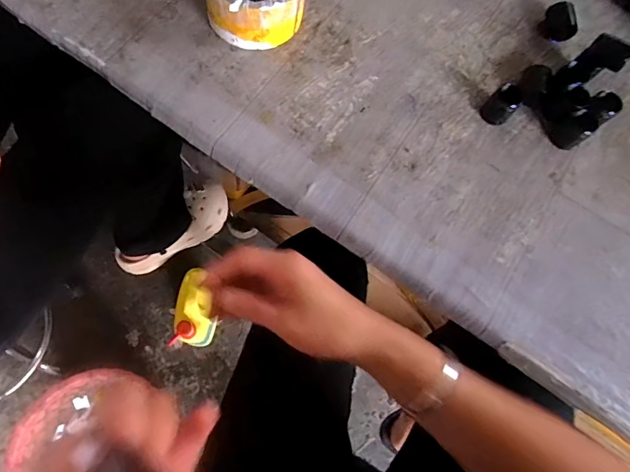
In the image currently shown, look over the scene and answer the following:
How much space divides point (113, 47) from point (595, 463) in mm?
470

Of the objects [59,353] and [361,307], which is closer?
[361,307]

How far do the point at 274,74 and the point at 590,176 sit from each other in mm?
276

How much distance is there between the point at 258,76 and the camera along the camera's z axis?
369 millimetres

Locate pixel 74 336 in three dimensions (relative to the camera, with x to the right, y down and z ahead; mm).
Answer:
(-567, 234, 1007)

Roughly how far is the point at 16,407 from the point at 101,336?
0.226 meters

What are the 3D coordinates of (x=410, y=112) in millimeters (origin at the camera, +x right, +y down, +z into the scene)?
(80, -106, 377)

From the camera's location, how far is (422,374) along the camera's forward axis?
331 mm

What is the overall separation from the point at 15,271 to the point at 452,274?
1.668 feet

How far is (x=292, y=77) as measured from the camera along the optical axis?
37.4 centimetres

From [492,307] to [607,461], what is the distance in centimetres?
11.4

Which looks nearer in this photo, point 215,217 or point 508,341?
point 508,341

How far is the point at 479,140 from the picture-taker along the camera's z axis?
0.377 metres

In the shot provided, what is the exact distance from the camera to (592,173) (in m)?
0.384

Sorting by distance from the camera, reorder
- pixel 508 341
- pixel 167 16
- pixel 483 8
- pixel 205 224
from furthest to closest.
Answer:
pixel 205 224 > pixel 483 8 > pixel 167 16 > pixel 508 341

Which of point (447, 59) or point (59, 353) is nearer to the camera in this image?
point (447, 59)

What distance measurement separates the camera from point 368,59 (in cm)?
38.8

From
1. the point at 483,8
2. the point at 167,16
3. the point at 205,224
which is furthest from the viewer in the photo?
the point at 205,224

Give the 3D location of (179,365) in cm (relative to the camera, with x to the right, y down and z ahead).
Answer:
(-32.1, 29.9, 103.1)

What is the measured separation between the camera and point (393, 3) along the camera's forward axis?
16.16 inches

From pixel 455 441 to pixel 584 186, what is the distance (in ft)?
0.738

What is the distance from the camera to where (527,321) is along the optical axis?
33.8 cm

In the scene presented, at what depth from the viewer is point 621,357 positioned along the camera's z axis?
0.339 meters
